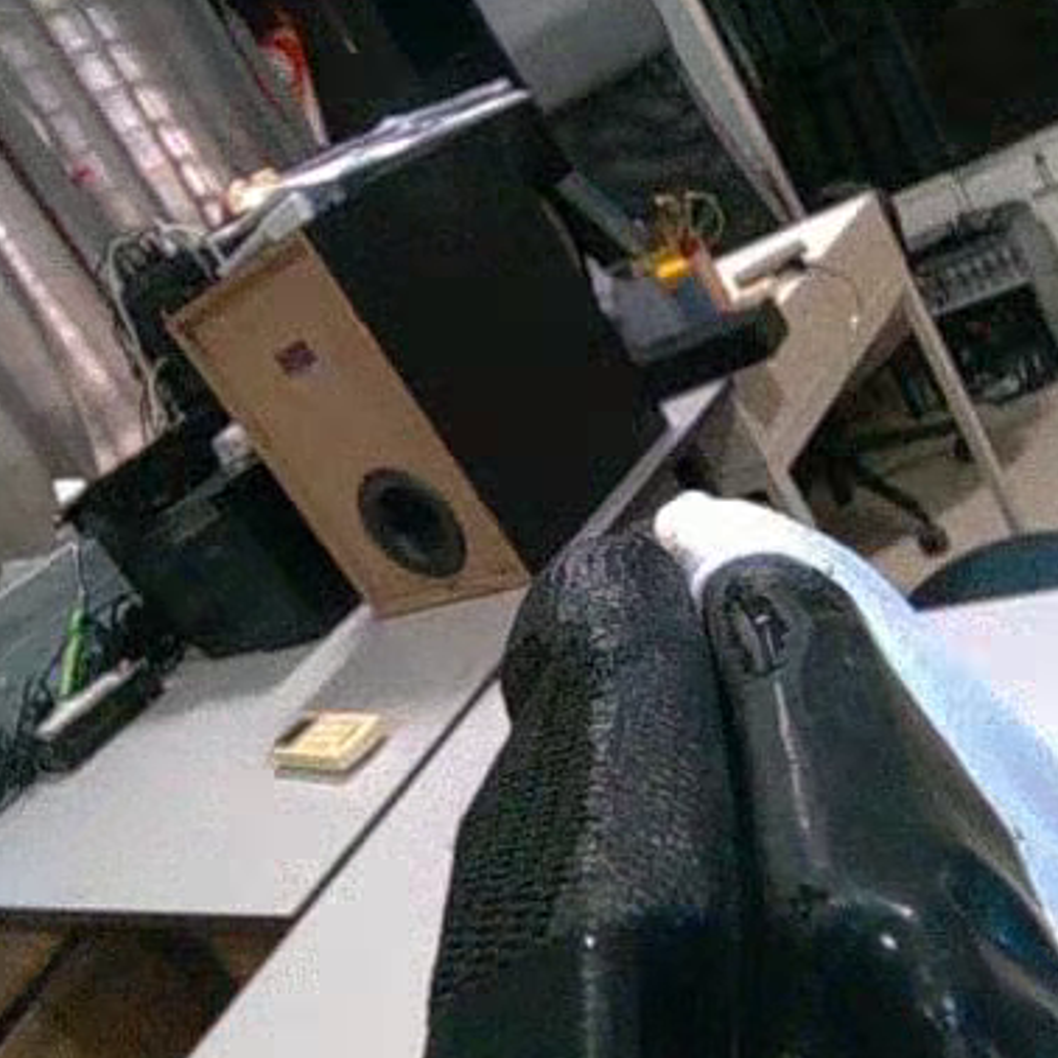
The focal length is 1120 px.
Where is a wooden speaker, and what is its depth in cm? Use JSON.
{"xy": [415, 359], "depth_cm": 87.7}
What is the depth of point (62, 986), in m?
1.079
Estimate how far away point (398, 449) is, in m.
0.905
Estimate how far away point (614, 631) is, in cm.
7.3
